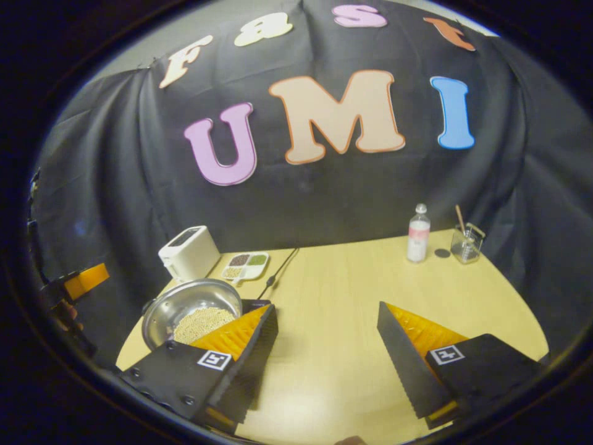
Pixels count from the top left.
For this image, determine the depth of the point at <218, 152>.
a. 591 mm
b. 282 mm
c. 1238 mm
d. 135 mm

a

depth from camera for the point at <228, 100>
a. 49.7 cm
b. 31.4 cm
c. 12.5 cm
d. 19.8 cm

a

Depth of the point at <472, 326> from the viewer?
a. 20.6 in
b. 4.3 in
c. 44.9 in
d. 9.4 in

d

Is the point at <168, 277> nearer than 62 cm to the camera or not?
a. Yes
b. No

b

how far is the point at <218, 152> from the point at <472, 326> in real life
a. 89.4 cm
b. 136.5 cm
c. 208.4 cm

a

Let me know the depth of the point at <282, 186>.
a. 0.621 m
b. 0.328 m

a

